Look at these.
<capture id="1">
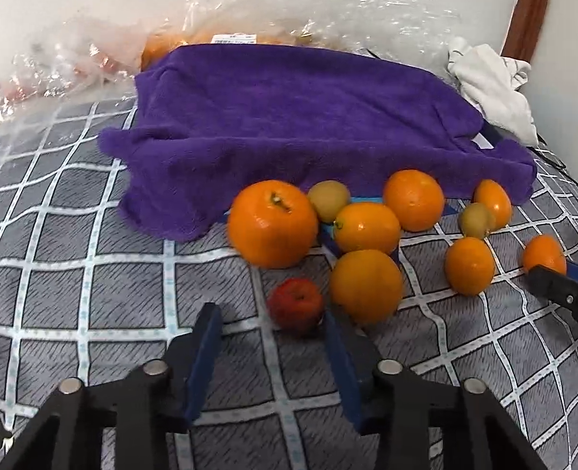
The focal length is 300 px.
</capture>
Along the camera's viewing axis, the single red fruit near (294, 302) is 4.5 in out.
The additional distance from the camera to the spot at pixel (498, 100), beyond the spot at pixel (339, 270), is 7.2 in.
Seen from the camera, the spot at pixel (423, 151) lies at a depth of 6.8 in.
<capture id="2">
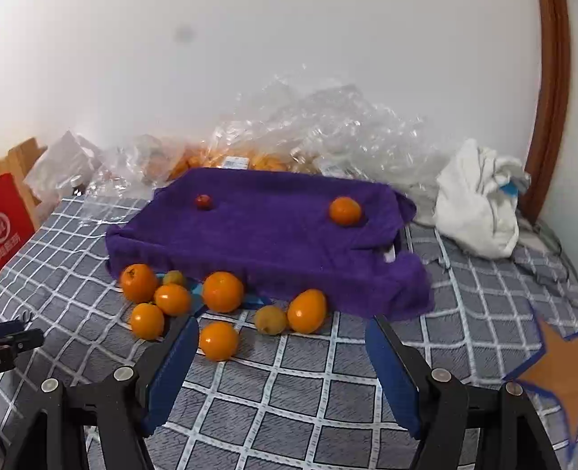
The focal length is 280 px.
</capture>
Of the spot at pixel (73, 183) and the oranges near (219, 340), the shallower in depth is the oranges near (219, 340).
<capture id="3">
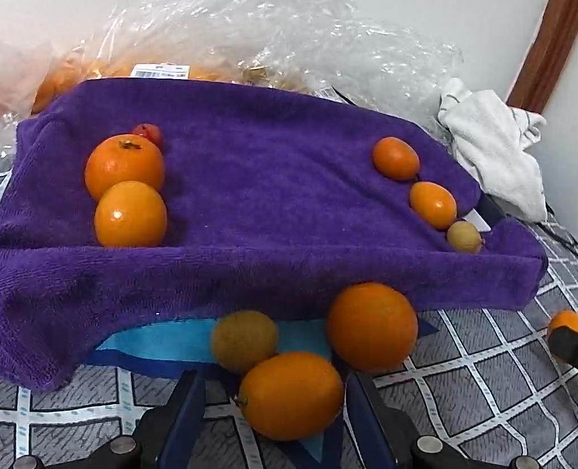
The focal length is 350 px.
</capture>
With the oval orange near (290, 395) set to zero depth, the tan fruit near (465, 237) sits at 4.7 in.
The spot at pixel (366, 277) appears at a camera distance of 5.8 in.
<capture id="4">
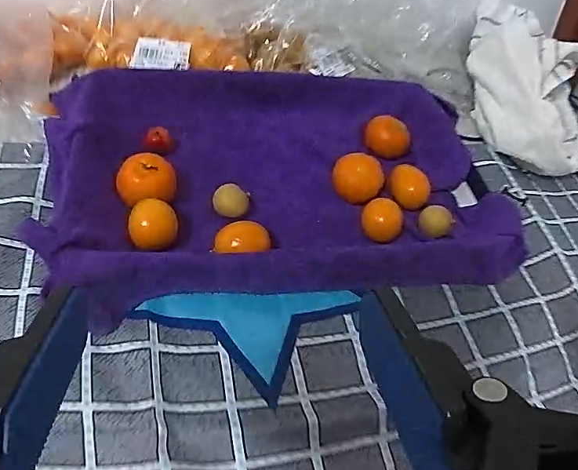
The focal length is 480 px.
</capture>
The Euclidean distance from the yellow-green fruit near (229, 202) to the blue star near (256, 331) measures 3.8 in.
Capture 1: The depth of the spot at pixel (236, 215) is 5.1 in.
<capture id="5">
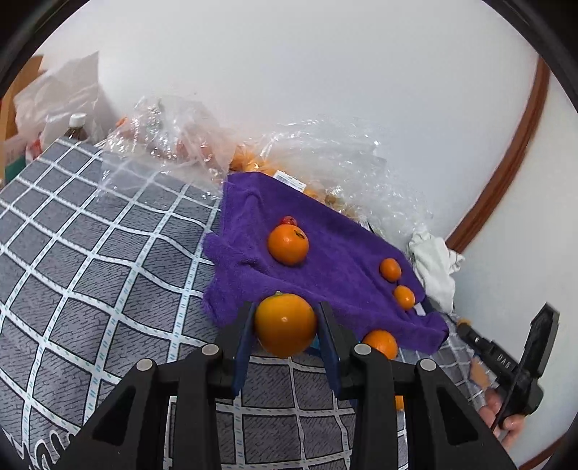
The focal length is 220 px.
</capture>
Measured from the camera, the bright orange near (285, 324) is 3.9 in away.
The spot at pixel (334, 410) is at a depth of 5.4 in.
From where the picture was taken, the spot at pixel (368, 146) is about 17.1 in away.
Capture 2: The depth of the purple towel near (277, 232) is 13.6 in.
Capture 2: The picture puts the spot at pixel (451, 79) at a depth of 16.0 in.
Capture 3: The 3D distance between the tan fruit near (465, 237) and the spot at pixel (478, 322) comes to 2.4 in.
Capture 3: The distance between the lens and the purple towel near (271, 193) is 8.6 in.
